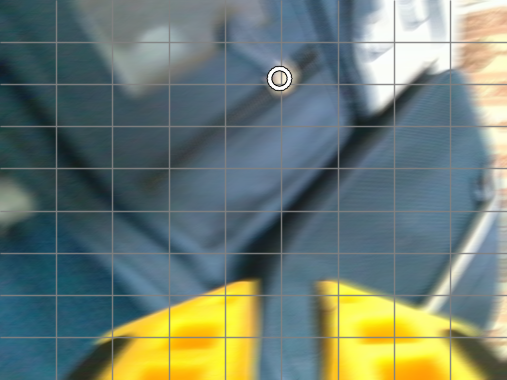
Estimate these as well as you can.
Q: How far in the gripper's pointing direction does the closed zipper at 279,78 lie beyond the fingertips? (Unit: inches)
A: 3.1
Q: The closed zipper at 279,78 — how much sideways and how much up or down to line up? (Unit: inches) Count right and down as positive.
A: -0.1, -1.8
